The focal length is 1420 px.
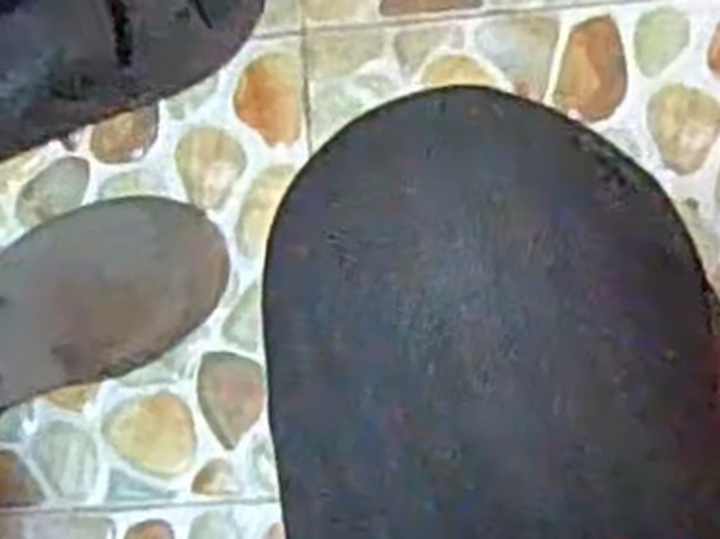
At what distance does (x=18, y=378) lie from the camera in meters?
0.87

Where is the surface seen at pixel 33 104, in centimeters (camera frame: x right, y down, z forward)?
(-21.2, -10.7, 92.3)

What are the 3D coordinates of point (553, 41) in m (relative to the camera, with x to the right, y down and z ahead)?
(0.121, -0.144, 0.924)

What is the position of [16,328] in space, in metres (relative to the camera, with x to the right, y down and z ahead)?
(-0.211, 0.036, 0.861)

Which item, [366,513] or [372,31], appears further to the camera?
[372,31]

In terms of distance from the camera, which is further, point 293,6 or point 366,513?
point 293,6

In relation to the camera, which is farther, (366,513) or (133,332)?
(133,332)

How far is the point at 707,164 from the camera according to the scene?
91.1 centimetres

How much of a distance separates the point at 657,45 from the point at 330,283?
56.7cm

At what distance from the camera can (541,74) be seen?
3.026ft

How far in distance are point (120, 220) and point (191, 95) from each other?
0.350 feet

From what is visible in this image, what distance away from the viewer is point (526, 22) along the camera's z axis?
931mm

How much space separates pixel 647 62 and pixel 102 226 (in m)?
0.36

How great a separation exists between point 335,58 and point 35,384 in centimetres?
28.5

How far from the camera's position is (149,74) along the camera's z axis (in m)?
0.93

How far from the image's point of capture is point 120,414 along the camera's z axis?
35.56 inches

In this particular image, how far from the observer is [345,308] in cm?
41.5

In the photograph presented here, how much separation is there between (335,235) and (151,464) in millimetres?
510

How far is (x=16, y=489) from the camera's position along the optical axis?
897mm

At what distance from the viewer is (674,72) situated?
3.042 feet

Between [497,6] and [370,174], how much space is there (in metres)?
0.54
